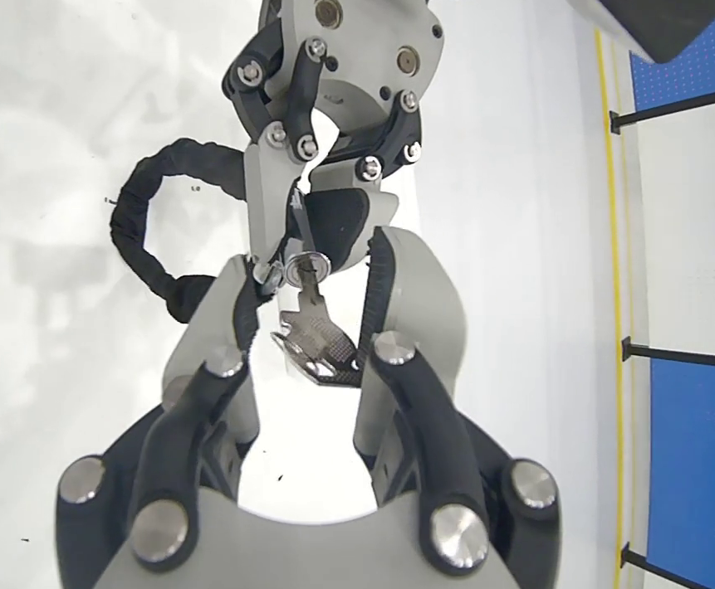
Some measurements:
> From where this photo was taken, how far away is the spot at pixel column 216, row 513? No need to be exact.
Approximately 6 centimeters.
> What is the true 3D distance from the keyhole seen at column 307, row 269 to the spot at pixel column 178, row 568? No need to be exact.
Just about 11 centimeters.
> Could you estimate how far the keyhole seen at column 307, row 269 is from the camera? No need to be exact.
Somewhere near 15 centimeters.
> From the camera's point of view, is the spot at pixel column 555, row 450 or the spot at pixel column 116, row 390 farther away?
The spot at pixel column 555, row 450 is deeper.
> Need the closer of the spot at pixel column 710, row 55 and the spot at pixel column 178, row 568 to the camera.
The spot at pixel column 178, row 568, it seems.
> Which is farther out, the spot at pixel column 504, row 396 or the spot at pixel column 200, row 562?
Looks like the spot at pixel column 504, row 396.
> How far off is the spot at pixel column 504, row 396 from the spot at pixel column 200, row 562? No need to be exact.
Straight line: 197 centimeters.
